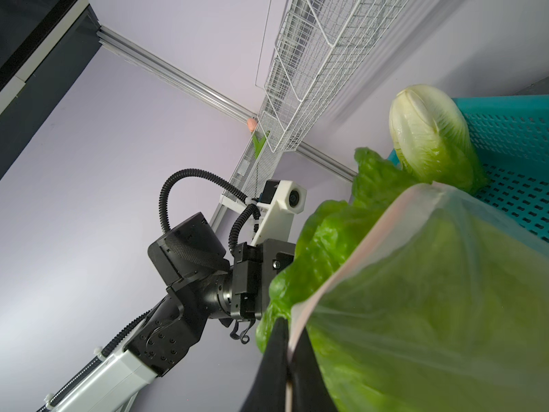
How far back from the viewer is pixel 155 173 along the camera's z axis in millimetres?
755

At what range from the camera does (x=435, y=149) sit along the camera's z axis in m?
0.321

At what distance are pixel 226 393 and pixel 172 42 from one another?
974 mm

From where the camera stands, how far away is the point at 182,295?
24.5 cm

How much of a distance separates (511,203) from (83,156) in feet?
3.306

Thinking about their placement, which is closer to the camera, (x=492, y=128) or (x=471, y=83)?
(x=492, y=128)

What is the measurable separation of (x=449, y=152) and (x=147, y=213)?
0.772 metres

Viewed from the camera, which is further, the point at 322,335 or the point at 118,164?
the point at 118,164

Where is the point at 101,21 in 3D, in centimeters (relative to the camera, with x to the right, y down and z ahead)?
(-56.5, -56.4, 77.5)

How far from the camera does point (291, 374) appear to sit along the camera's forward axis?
68 millimetres

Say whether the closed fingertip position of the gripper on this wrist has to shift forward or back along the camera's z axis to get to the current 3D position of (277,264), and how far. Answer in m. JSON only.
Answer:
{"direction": "forward", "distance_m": 0.101}

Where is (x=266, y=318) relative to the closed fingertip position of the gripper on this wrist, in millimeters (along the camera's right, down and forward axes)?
(-10, 11, 37)

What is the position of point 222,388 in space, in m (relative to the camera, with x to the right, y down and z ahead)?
(-0.149, 0.496, 0.695)

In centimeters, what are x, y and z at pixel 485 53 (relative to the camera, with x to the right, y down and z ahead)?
(33.4, -22.5, 34.1)

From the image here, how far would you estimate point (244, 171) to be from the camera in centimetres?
76.3

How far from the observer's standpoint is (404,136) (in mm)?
345

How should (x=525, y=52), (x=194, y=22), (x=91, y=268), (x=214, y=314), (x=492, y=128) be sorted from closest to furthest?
(x=214, y=314), (x=492, y=128), (x=525, y=52), (x=194, y=22), (x=91, y=268)

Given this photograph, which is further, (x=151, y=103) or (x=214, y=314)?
(x=151, y=103)

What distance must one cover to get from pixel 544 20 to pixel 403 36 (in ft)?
0.573

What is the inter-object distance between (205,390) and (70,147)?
0.783 metres

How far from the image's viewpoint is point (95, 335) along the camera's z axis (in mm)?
676

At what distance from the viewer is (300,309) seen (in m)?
0.088

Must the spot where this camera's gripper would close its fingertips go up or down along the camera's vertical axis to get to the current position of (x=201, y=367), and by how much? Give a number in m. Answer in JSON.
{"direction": "down", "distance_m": 0.388}

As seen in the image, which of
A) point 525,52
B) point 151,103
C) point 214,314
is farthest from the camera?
point 151,103

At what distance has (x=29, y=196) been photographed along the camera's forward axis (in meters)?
0.698

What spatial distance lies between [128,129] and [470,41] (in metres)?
0.882

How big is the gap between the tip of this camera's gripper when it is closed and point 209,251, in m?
0.177
